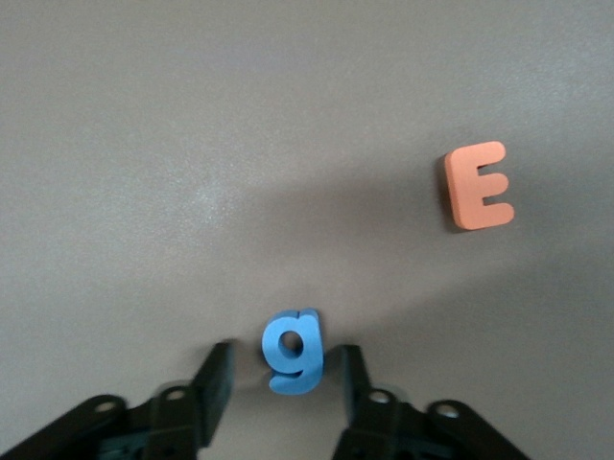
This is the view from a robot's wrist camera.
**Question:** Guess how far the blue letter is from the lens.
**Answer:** 15 centimetres

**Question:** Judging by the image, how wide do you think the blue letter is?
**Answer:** 2 centimetres

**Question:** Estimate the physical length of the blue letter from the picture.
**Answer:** 3 centimetres

